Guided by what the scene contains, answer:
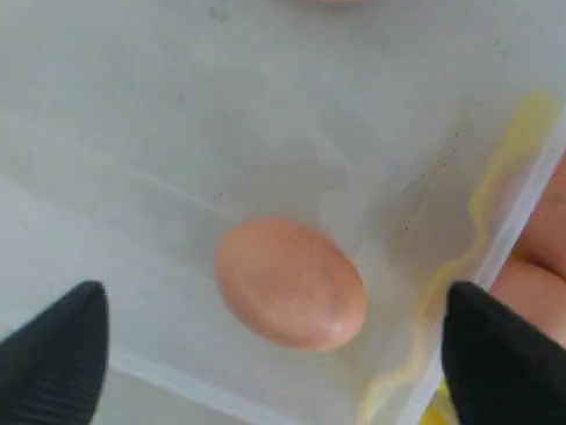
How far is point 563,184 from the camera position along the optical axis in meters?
0.18

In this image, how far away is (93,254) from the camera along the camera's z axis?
0.749 ft

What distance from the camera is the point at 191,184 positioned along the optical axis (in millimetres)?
226

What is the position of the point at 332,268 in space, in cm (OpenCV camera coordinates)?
(1.7, 1.9, 20.1)

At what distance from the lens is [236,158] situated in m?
0.23

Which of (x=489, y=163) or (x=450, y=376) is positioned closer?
(x=450, y=376)

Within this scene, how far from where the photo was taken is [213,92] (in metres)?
0.22

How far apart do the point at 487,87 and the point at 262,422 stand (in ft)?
0.55

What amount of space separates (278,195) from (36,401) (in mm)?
151

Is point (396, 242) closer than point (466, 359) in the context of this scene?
No

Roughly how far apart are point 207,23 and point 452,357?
153 millimetres

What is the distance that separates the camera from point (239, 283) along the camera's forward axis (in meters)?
0.20

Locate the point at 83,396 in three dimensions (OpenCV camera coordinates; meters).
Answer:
(-0.035, 0.032, 0.106)

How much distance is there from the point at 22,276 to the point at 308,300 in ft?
0.37

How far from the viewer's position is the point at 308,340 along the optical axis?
0.660 feet

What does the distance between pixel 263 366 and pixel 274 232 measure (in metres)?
0.07

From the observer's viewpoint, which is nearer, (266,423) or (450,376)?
(450,376)

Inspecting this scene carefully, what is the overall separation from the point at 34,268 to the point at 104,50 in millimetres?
89

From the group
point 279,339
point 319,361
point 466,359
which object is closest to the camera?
point 466,359

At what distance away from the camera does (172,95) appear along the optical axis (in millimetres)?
219

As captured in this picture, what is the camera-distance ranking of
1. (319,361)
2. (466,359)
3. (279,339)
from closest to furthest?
(466,359), (279,339), (319,361)

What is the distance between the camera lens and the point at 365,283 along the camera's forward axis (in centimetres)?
24.0

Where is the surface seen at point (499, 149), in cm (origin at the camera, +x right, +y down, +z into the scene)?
(8.7, -2.6, 23.1)
